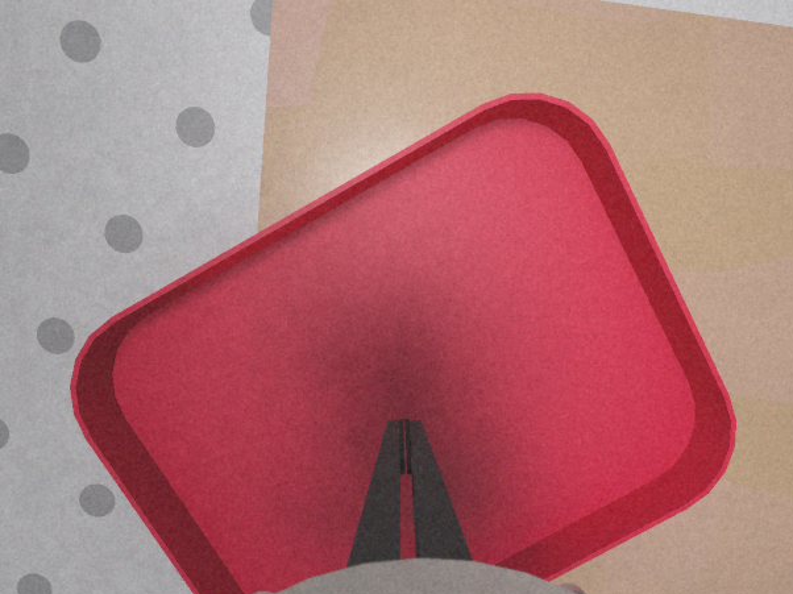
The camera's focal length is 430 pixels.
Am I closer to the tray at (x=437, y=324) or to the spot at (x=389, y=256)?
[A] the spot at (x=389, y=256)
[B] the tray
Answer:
B
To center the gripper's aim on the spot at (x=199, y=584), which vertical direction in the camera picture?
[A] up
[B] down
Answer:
B
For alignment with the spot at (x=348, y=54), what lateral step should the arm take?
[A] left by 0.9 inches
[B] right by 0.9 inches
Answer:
A
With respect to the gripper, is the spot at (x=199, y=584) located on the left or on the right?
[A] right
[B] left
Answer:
B
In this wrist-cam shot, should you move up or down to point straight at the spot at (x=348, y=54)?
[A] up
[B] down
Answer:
A
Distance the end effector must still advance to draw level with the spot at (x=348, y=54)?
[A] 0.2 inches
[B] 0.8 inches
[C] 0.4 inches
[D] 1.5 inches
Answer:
D
